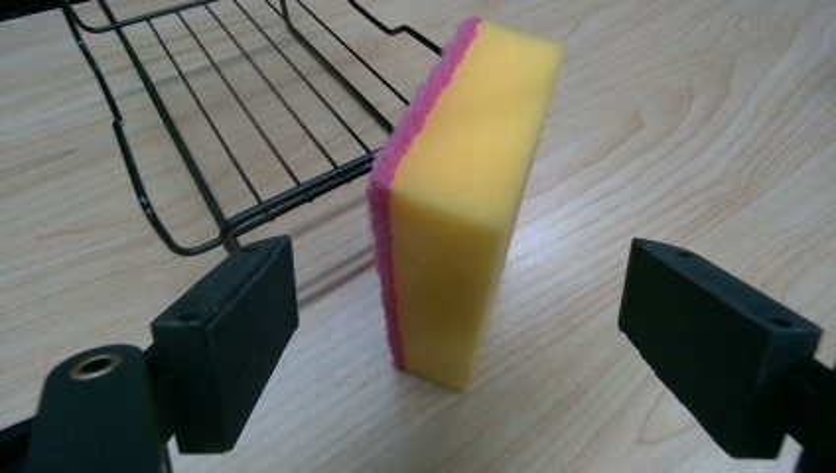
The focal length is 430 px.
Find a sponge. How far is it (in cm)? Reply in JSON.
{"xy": [450, 168], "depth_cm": 8.6}
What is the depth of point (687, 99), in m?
0.276
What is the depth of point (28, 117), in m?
0.256
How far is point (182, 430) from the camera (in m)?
0.068
